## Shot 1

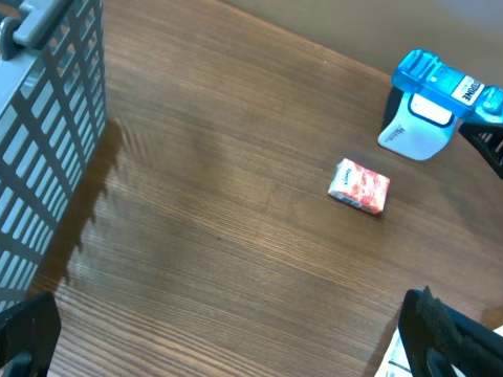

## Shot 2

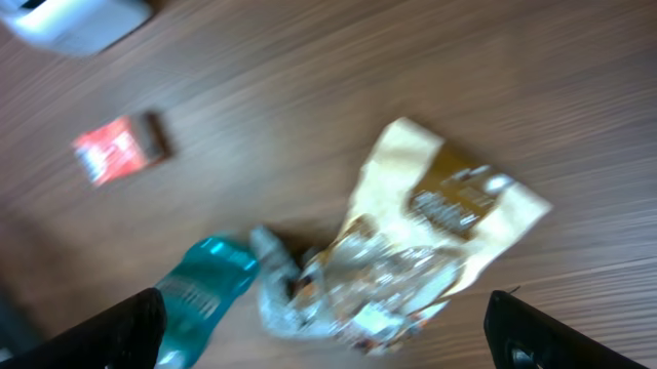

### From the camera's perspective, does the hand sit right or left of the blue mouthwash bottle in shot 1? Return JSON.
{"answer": "left"}

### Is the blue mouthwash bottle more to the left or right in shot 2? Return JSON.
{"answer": "left"}

